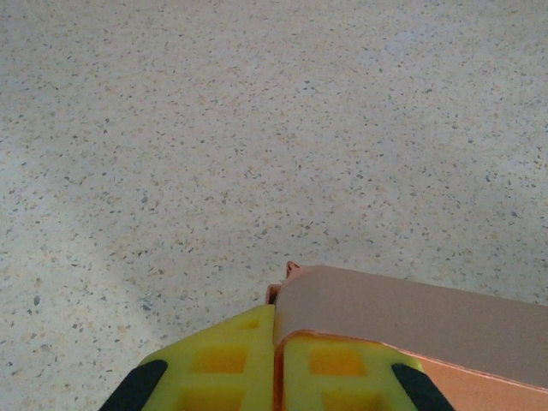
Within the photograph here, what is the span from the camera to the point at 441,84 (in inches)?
11.87

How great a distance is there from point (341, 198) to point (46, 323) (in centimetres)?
19.7

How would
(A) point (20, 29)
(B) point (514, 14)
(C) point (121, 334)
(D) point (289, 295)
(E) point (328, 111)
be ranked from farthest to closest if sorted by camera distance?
(B) point (514, 14), (A) point (20, 29), (E) point (328, 111), (C) point (121, 334), (D) point (289, 295)

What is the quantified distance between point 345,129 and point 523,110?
0.537ft

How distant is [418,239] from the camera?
0.22 metres

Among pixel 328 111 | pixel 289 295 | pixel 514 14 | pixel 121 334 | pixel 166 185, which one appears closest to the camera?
pixel 289 295

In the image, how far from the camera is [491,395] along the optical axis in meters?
0.08

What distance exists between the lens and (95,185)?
0.23 metres

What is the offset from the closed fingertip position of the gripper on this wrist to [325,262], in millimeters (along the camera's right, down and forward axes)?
(32, 2, 119)

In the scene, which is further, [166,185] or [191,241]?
[166,185]

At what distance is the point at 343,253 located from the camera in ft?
0.71

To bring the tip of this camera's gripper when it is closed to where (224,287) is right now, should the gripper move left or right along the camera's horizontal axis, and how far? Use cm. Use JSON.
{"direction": "left", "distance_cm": 3.1}

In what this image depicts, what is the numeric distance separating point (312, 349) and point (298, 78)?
269mm

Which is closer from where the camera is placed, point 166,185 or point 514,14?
point 166,185

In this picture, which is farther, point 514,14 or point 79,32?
point 514,14

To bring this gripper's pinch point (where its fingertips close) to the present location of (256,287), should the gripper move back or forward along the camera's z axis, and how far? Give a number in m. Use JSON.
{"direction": "forward", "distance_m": 0.109}

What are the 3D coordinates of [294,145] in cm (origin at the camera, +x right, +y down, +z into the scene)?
(1.6, -4.6, 25.8)

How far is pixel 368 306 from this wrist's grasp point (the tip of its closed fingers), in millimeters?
26

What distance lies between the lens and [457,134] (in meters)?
0.27

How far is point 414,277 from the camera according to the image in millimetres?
210

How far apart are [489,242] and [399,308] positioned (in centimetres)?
17.8

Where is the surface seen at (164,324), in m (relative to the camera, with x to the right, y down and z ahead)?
(-0.062, 0.068, 0.190)

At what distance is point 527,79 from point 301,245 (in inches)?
10.99

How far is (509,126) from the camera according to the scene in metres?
0.28

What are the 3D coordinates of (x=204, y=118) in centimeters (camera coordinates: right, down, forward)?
(-5.6, -7.0, 26.8)

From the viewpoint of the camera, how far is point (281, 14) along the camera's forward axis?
34.4 centimetres
